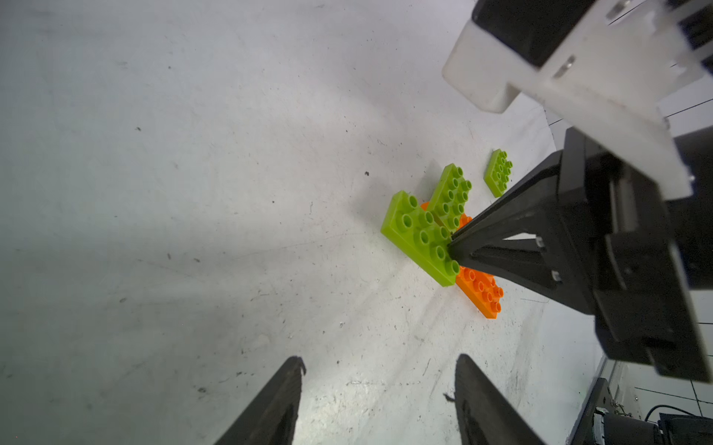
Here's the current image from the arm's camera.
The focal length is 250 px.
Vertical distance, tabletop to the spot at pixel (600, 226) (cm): 11.9
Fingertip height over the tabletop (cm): 5.6
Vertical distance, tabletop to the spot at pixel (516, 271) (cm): 7.4
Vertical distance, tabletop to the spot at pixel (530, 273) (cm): 8.0
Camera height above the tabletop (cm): 13.9
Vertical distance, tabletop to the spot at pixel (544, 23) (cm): 12.6
